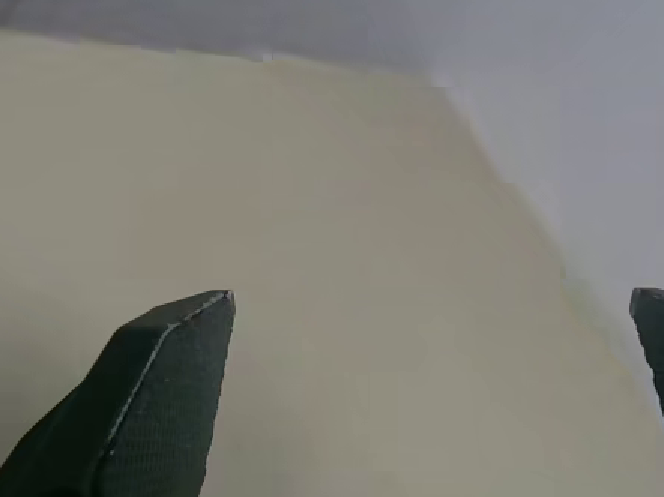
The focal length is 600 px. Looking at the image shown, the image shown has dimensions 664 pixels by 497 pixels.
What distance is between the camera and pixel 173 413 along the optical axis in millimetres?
76

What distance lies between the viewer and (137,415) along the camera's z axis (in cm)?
6.6

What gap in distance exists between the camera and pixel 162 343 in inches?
2.89

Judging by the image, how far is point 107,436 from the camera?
0.062 m

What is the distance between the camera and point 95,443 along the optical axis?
6.1 centimetres

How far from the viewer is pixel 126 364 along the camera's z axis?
2.75 inches

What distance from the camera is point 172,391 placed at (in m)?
0.075

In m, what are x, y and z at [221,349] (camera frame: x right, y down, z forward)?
(-0.018, 0.017, 0.098)

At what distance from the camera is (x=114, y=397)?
6.6 centimetres

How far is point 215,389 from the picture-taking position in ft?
0.311
